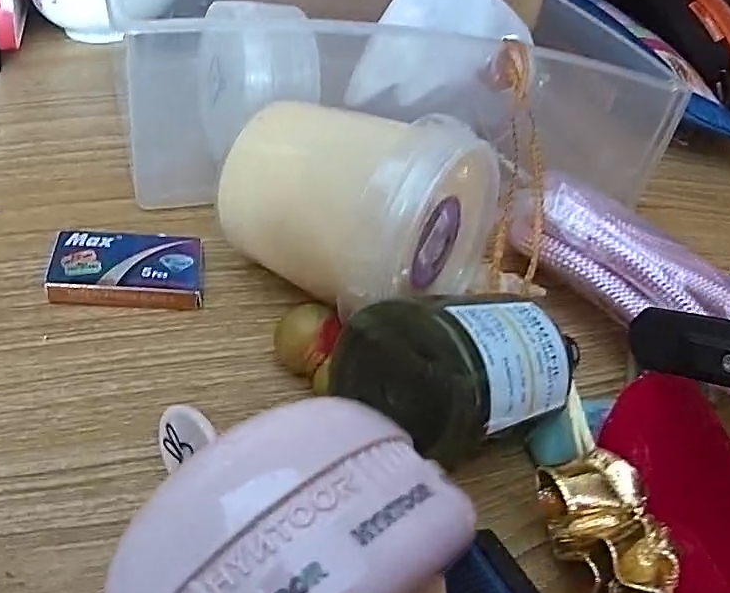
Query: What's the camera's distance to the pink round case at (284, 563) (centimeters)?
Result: 7.5 centimeters
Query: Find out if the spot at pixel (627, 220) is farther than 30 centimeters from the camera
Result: No
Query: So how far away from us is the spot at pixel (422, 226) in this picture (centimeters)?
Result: 14.8 centimeters
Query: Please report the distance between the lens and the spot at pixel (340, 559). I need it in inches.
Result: 3.0 inches
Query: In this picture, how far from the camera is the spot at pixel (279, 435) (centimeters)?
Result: 8.8 centimeters
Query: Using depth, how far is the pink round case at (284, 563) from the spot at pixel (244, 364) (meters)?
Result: 0.100 meters
